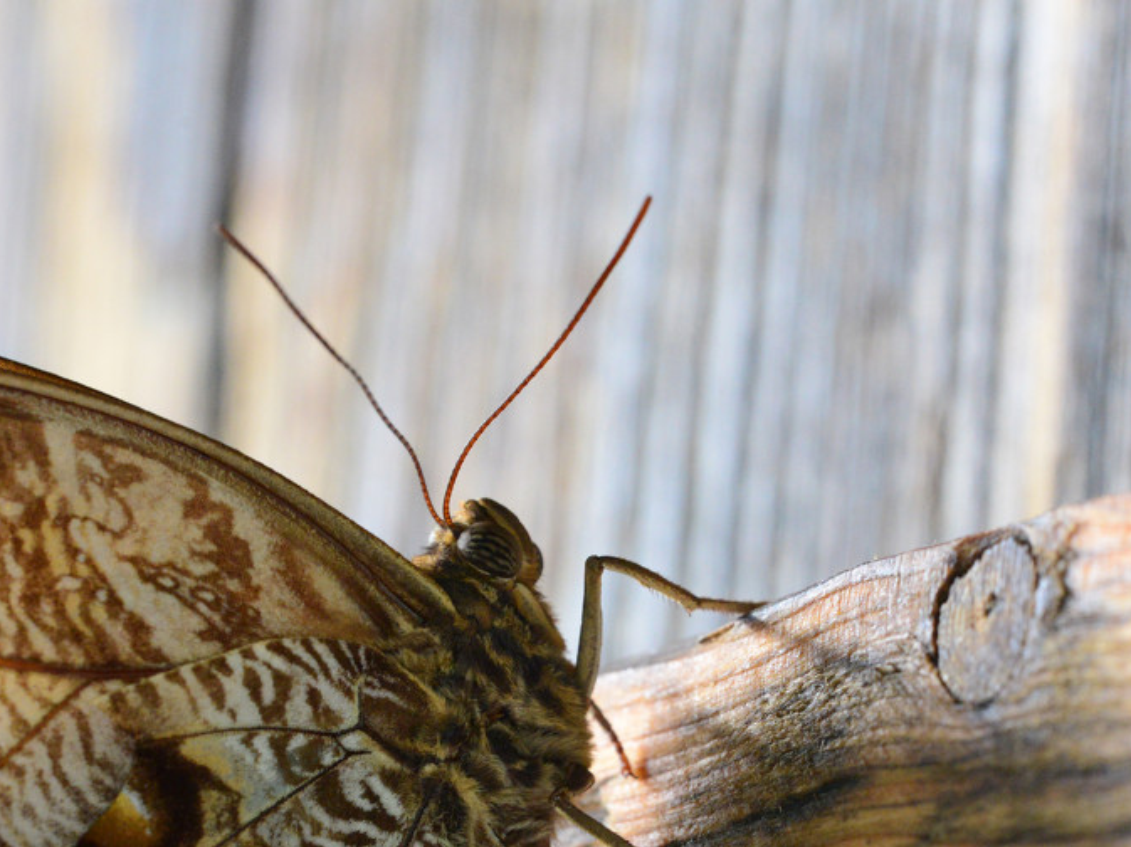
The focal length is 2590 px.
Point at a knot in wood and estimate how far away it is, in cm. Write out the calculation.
Position in the image: (985, 622)
Endpoints: (965, 701), (1005, 536)
Apparent span = sqrt((1005 - 965)**2 + (701 - 536)**2) = 170 px
Actual span ~ 1.4 cm
Distance from the camera = focal length * actual span / apparent span = 2590 * 1.4 / 170 = 21.3 cm
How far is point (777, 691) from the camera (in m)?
0.233
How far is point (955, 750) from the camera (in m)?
0.212
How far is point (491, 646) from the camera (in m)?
0.257
